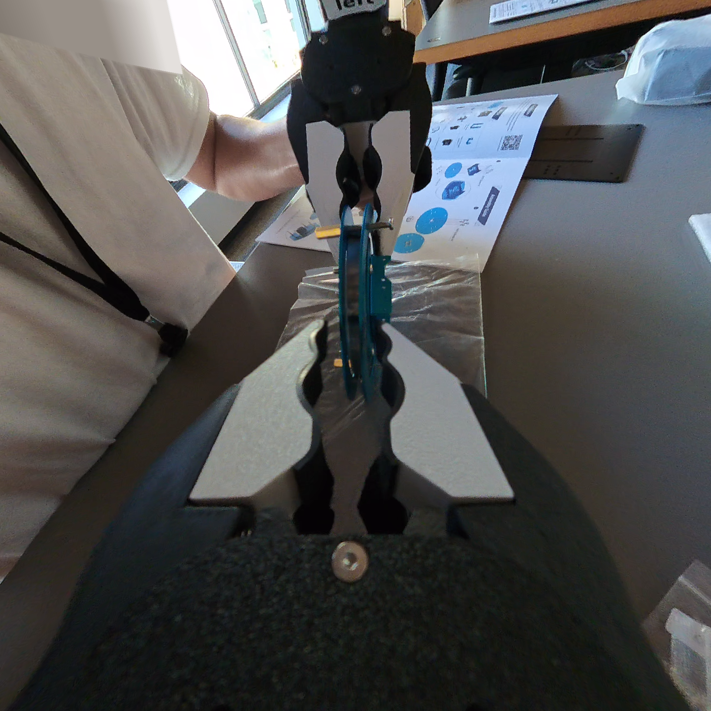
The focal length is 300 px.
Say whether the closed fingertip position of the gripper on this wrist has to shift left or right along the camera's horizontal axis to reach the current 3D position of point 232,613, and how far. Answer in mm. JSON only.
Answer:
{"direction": "left", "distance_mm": 17}

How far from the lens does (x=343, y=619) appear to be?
43 mm

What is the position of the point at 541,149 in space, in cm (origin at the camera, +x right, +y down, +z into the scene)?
(23.0, -25.5, 36.9)

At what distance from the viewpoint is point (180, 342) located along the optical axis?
29.9cm

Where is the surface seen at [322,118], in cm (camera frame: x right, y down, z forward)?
(-2.2, -15.5, 19.6)

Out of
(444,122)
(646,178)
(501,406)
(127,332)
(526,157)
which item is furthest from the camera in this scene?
(444,122)

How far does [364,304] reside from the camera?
14.7 centimetres

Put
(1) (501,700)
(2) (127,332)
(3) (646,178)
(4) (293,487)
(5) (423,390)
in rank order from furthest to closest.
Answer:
(3) (646,178) > (2) (127,332) > (5) (423,390) > (4) (293,487) > (1) (501,700)

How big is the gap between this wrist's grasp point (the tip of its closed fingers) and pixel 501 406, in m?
0.118

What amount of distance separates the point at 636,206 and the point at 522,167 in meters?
0.127

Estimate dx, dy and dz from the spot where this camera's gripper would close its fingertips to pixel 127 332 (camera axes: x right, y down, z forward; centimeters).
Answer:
(-19.6, -0.5, 10.5)

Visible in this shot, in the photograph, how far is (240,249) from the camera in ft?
6.210

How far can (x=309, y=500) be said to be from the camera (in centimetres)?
18.8

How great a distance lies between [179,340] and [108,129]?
0.185 meters

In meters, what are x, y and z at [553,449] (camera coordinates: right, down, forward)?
(0.116, 0.055, 0.176)

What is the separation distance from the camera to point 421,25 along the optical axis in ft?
11.483

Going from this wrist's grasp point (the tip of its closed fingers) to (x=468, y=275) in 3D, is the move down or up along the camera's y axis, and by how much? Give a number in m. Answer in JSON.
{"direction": "up", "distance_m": 0.058}

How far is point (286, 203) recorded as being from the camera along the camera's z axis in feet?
7.022

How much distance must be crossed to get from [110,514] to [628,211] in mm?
498

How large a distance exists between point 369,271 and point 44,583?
28.8cm

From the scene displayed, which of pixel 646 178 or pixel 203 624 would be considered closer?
pixel 203 624

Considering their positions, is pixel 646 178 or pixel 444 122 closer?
pixel 646 178

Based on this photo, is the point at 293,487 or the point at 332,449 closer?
the point at 293,487

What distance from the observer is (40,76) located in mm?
214

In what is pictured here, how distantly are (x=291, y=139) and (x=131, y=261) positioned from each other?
18.2cm

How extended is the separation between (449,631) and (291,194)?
8.199 ft

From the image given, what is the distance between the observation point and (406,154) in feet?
0.618
